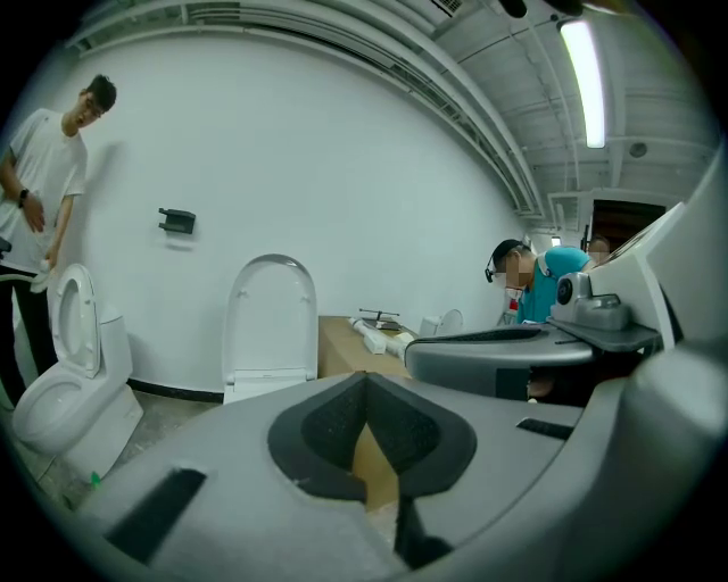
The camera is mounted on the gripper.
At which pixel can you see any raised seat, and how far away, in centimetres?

(x=271, y=319), 66.6 centimetres

